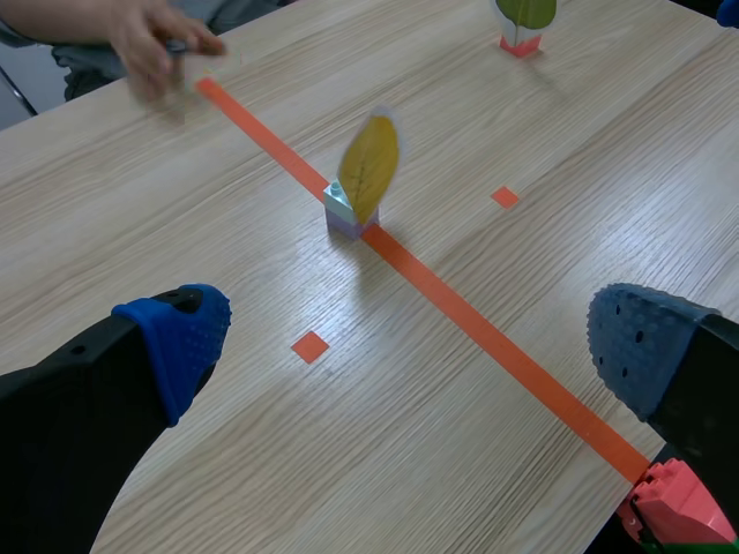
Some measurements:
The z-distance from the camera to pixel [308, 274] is 35.7 centimeters.
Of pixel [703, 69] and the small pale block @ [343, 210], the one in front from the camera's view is the small pale block @ [343, 210].
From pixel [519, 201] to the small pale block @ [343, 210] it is 15.4 centimeters.
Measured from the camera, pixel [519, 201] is 39.1 centimeters away.
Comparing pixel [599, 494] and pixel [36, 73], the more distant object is pixel [36, 73].
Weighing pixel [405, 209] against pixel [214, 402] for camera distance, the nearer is pixel [214, 402].
